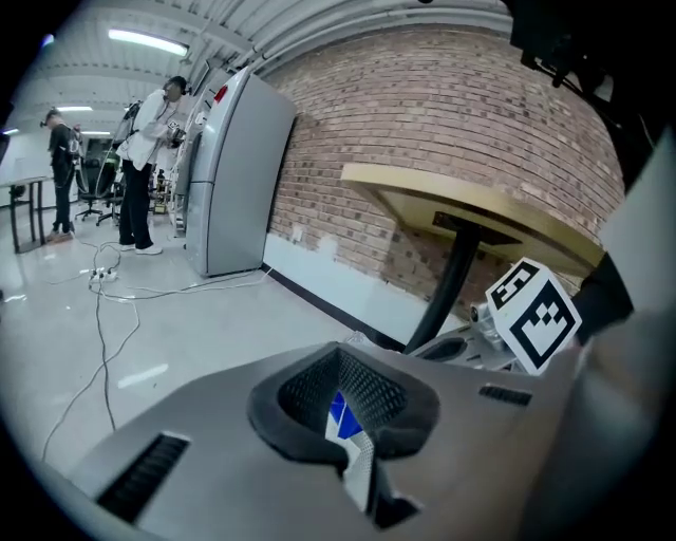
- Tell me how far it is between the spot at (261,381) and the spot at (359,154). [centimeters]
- About 111.3 cm apart.
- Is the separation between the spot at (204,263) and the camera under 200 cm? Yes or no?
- yes
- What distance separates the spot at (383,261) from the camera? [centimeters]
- 88.2 cm or so.
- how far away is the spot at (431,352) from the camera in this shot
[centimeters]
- Looks like 15.9 cm.
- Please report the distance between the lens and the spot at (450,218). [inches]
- It's 13.9 in away.
